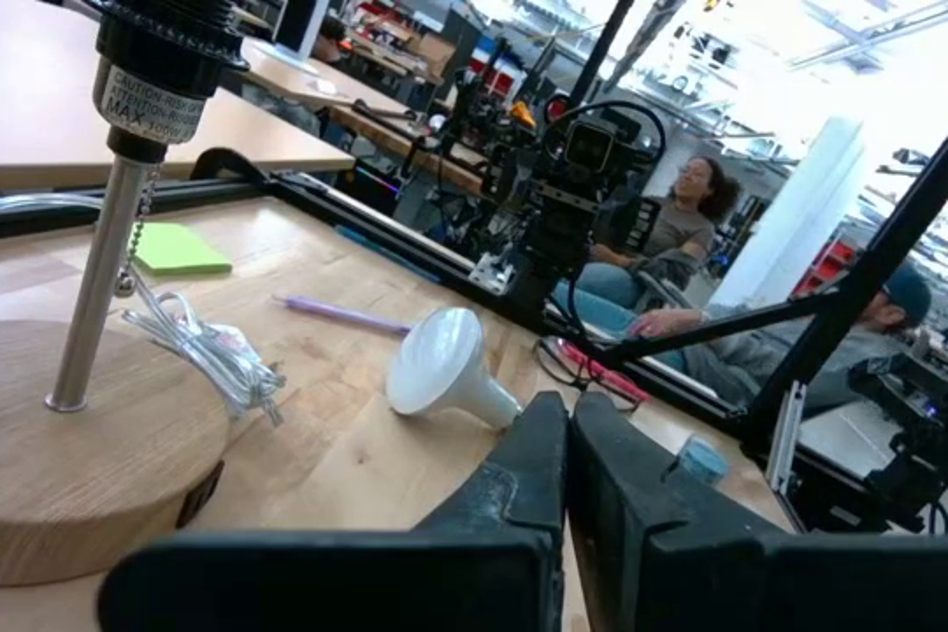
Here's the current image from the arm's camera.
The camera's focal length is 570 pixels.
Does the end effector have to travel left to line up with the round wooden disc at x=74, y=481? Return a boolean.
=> true
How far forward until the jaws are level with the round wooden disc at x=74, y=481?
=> 9.1 cm
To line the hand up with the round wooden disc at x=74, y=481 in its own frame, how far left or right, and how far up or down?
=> left 18.6 cm, down 8.1 cm
